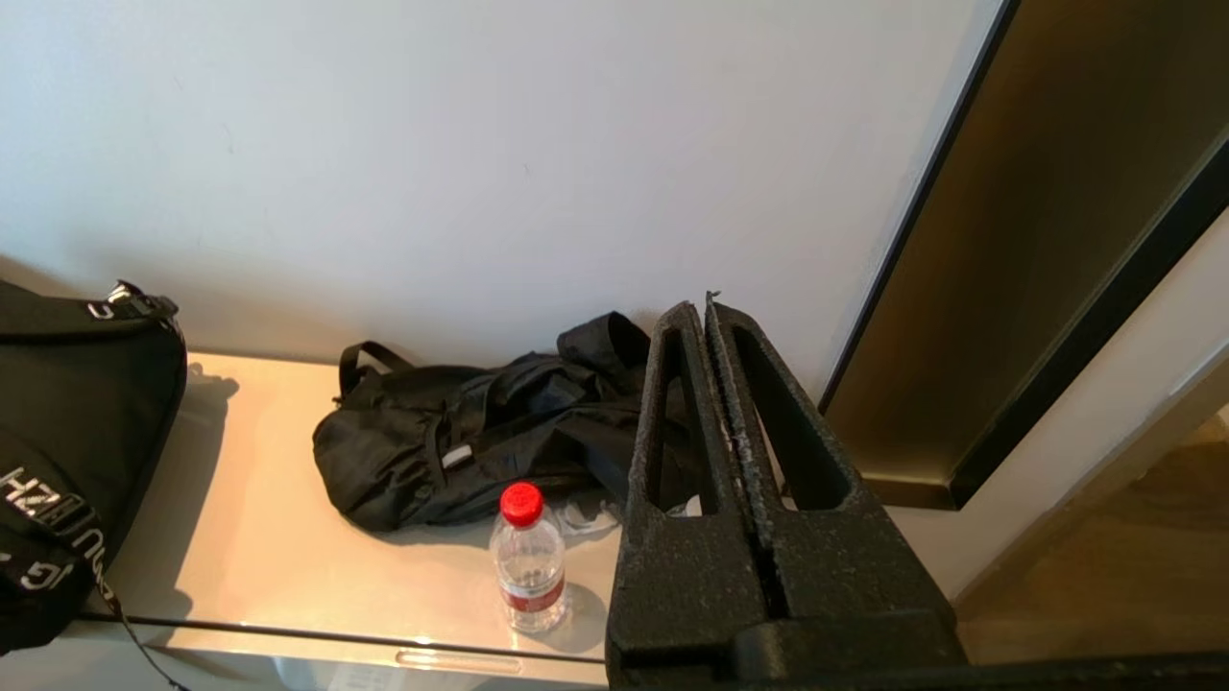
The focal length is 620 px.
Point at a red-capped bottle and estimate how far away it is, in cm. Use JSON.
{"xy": [526, 540], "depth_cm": 51.0}
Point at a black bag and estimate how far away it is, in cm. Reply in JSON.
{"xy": [91, 353], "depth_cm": 65.5}
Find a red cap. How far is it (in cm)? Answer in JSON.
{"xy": [522, 497], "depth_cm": 50.3}
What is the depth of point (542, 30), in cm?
55.6
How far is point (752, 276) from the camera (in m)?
0.76
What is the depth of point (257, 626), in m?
0.65
